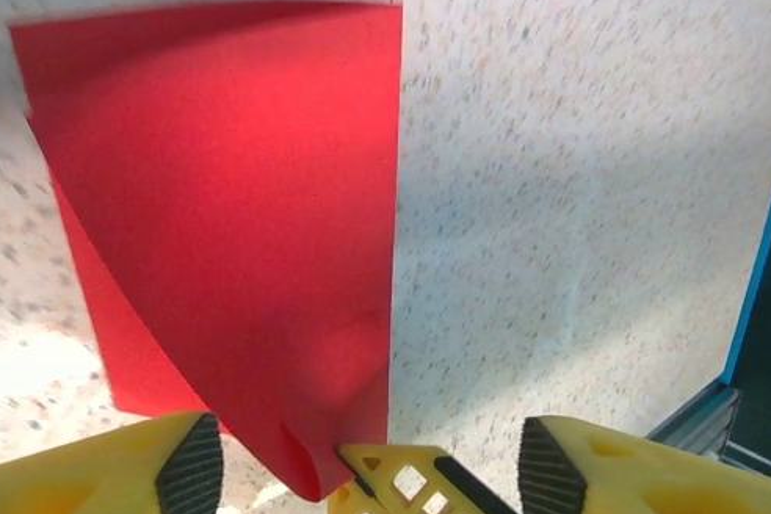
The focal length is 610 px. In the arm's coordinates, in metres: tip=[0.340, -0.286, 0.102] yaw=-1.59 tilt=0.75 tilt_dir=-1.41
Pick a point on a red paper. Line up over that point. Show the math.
Red paper: at (217, 140)
Going straight down, the gripper lands at: (140, 268)
Error right in the image ≈ 0.022 m
Error up in the image ≈ 0.030 m
Image right, in the arm's axes = (cos(yaw), sin(yaw)) = (cos(-1.59), sin(-1.59)) = (-0.019, -1.000)
Image up, in the arm's axes = (-sin(yaw), cos(yaw)) = (1.000, -0.019)
Move = error right × image right + error up × image up = 0.022 × (-0.019, -1.000) + 0.030 × (1.000, -0.019) = (0.030, -0.023) m
New position = tip + move = (0.340, -0.286) + (0.030, -0.023) = (0.370, -0.309) m
Length of the move = √(0.030² + (-0.023)²) = 0.038 m
Already lined up (within 0.02 m)? 0.038 ≥ 0.02, so no
